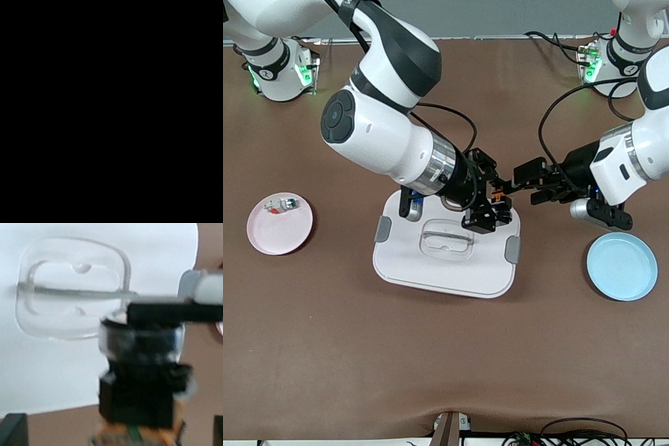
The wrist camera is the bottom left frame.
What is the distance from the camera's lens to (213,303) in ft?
0.587

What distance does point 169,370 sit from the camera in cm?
18.9

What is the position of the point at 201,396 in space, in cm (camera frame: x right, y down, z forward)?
(17.1, 11.7, 81.2)

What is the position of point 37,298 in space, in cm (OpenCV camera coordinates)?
(-6.5, -3.3, 38.4)

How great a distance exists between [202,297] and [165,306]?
0.70 inches

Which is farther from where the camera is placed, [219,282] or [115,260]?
[115,260]

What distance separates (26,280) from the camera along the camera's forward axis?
1.221ft

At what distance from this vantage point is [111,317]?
8.19 inches

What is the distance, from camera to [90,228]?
0.398 meters

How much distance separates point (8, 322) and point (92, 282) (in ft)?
0.299

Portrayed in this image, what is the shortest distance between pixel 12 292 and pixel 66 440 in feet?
1.076

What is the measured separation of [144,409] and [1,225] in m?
0.223

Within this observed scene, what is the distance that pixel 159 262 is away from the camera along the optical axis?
1.520ft

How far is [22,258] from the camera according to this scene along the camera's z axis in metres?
0.365

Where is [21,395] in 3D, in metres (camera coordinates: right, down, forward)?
(-0.080, 0.053, 0.399)

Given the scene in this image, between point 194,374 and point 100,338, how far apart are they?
0.608m

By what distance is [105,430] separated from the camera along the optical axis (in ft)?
0.654

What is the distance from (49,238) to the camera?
375 millimetres

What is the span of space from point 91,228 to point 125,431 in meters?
0.250
